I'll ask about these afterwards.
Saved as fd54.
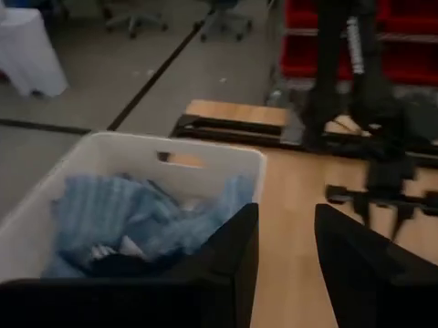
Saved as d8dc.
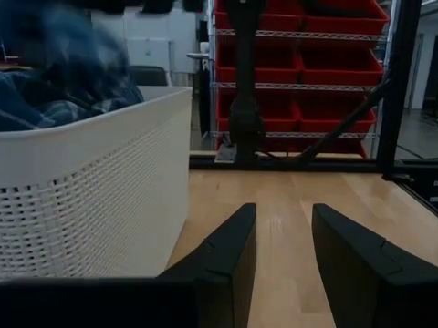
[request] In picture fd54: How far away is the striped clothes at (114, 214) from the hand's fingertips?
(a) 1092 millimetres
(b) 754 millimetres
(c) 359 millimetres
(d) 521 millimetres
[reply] (c)
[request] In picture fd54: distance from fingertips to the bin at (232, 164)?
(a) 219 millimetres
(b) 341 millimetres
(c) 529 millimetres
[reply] (b)
